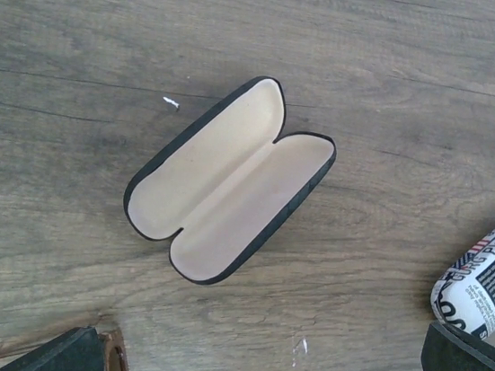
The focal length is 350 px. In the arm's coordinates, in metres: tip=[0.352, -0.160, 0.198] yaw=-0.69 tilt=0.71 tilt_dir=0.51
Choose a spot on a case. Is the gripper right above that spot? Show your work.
Case: at (225, 183)
Where the gripper would land: (190, 314)
Gap right in the picture ≈ 0.026 m
Gap up in the picture ≈ 0.106 m
Picture right, in the arm's axes = (cos(yaw), sin(yaw)) = (cos(-0.69), sin(-0.69)) = (0.771, -0.637)
Picture up, in the arm's axes = (-sin(yaw), cos(yaw)) = (0.637, 0.771)
Move = gap right × picture right + gap up × picture up = 0.026 × (0.771, -0.637) + 0.106 × (0.637, 0.771) = (0.088, 0.065) m
Target = tip + move = (0.352, -0.160) + (0.088, 0.065) = (0.440, -0.095) m
Distance to move = √(0.088² + 0.065²) = 0.109 m
Lined up (within 0.02 m)? 0.109 ≥ 0.02, so no
